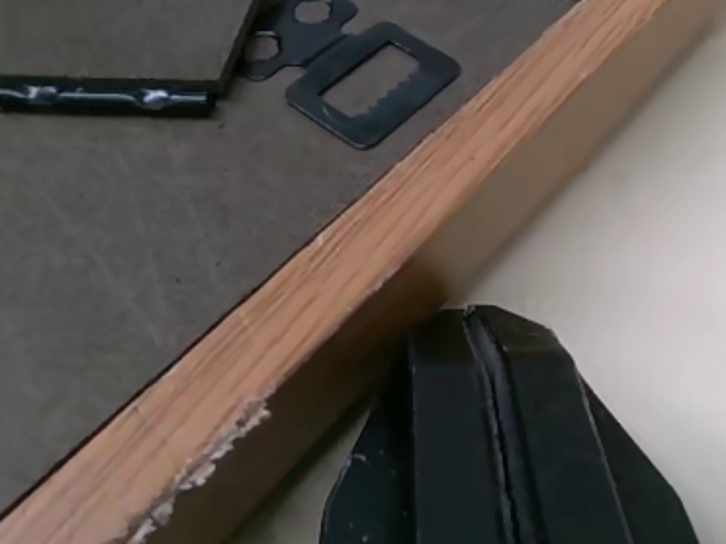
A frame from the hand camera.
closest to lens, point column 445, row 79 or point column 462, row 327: point column 462, row 327
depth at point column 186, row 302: 3 in
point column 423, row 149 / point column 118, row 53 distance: 2 in
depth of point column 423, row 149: 4 in
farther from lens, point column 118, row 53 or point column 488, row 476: point column 118, row 53
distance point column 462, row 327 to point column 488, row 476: 1 in
